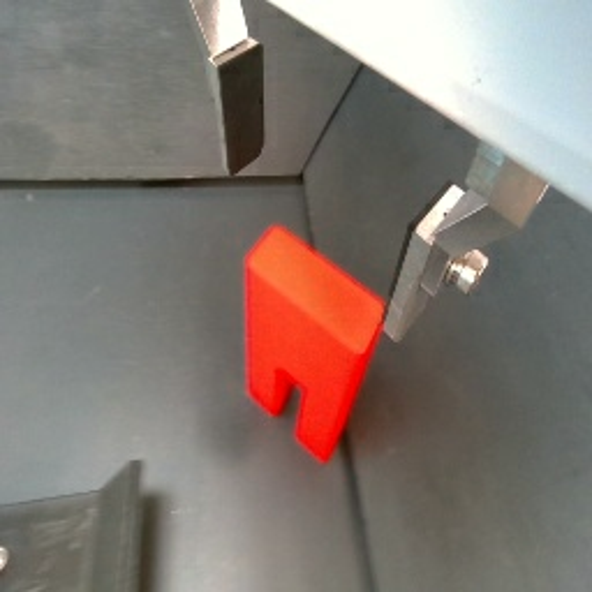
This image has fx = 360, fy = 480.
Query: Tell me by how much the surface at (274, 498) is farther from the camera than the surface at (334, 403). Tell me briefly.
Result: Something like 3.5 centimeters.
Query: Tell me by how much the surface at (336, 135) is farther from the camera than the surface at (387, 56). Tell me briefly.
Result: Something like 25.1 centimeters.
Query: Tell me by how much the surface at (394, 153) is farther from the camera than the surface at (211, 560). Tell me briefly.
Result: Something like 7.6 centimeters.
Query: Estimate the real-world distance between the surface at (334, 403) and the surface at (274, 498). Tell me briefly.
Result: Best guess: 6.9 centimeters.
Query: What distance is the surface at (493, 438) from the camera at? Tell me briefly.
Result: Estimated at 17.4 centimeters.
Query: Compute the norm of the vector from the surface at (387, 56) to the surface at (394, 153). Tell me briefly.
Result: It comes to 21.1 centimeters.
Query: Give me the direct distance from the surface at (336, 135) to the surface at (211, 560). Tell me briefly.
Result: approx 26.8 centimeters
